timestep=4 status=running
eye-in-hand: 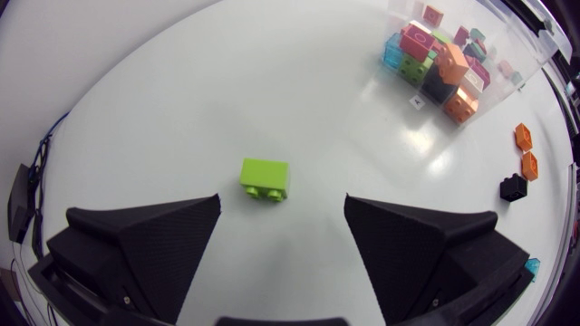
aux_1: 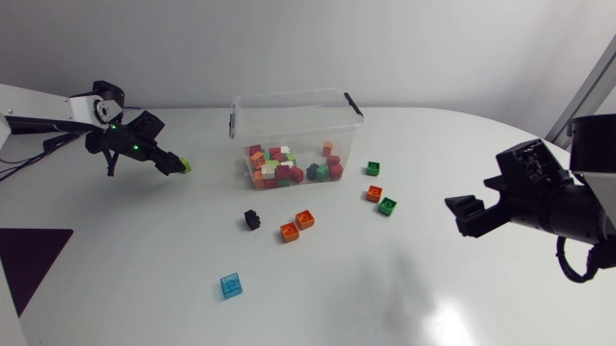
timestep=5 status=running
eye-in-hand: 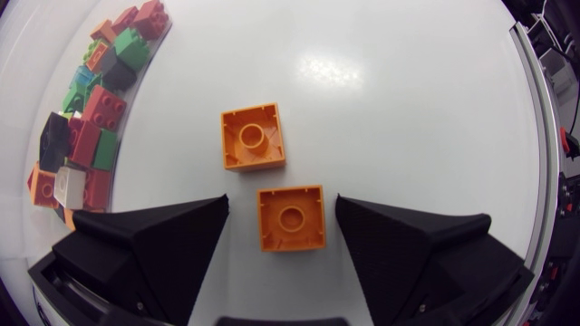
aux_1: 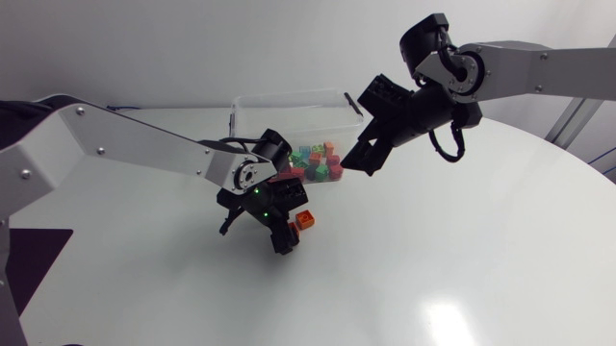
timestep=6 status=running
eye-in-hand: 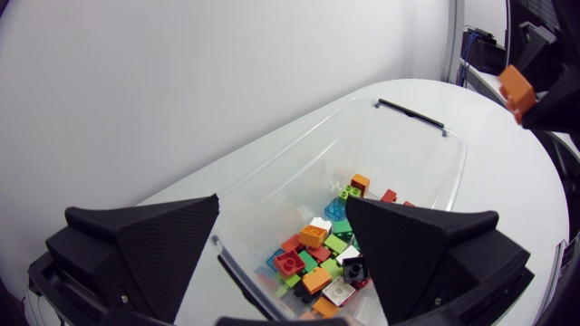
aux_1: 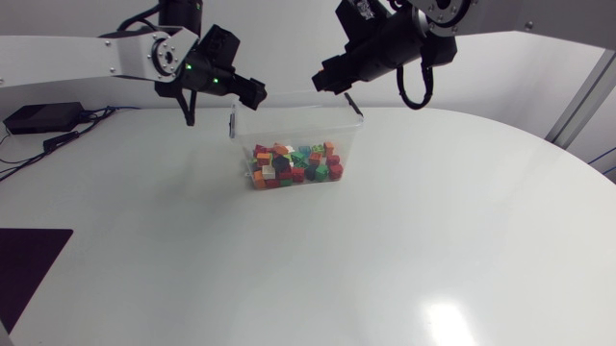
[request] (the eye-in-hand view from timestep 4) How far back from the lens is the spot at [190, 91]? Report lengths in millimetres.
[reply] 217 millimetres.
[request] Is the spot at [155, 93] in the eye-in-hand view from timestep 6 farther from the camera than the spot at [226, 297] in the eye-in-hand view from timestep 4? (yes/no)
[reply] Yes.
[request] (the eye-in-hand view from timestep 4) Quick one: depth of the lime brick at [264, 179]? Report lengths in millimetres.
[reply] 135 millimetres.
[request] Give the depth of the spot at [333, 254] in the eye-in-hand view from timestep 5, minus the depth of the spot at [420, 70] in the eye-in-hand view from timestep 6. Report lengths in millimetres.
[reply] -792 millimetres.
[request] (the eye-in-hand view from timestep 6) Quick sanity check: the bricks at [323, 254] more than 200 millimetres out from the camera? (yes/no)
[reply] Yes.
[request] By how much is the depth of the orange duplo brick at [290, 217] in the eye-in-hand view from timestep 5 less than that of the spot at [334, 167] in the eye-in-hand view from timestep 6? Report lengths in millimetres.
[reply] 208 millimetres.
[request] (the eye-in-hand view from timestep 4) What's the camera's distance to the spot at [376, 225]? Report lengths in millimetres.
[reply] 80 millimetres.
